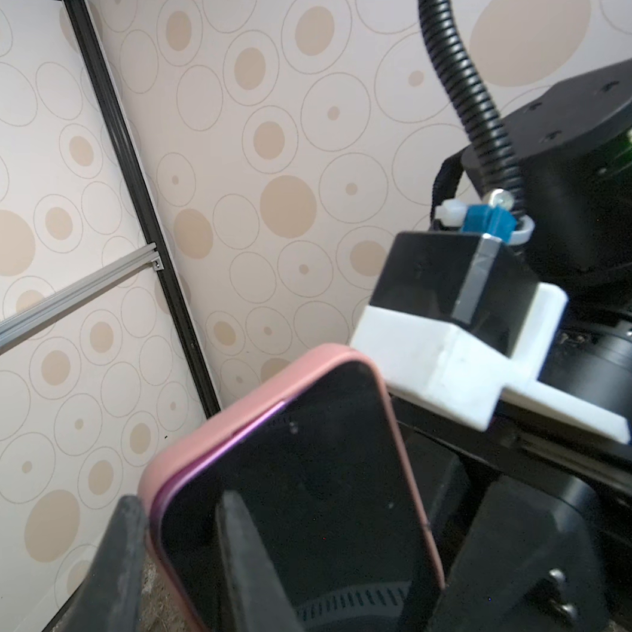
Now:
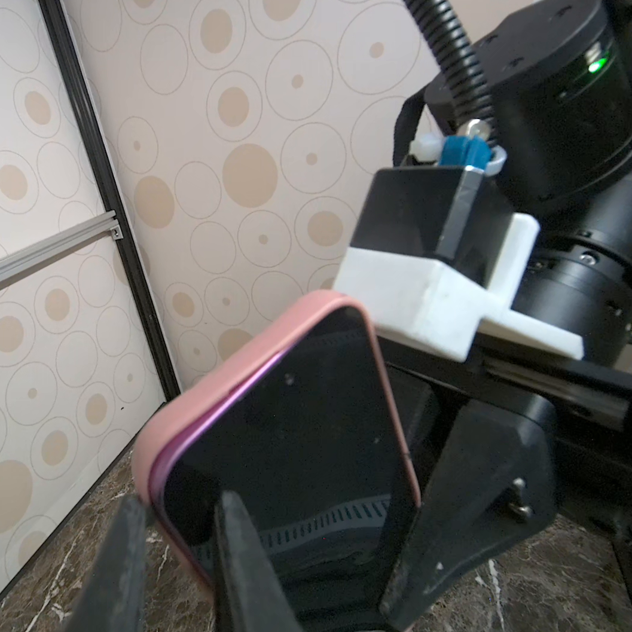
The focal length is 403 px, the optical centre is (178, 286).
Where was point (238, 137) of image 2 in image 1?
[275, 170]
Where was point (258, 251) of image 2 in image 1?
[298, 281]
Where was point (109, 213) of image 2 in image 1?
[149, 245]
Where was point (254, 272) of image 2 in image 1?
[295, 302]
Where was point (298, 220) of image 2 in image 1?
[339, 251]
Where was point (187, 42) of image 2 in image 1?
[221, 80]
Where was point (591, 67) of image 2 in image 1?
moved
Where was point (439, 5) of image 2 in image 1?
moved
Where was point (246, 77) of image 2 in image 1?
[280, 111]
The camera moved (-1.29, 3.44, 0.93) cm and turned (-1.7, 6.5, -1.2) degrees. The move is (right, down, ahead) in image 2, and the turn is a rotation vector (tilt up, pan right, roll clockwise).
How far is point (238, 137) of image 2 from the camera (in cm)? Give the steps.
Match in image 1: (275, 170)
Lens distortion: small, but non-square pixels can throw off triangulation
Depth by eye ≈ 70.8 cm
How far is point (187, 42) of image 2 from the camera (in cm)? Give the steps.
Match in image 1: (221, 80)
Lens distortion: small, but non-square pixels can throw off triangulation
Depth by eye ≈ 69.8 cm
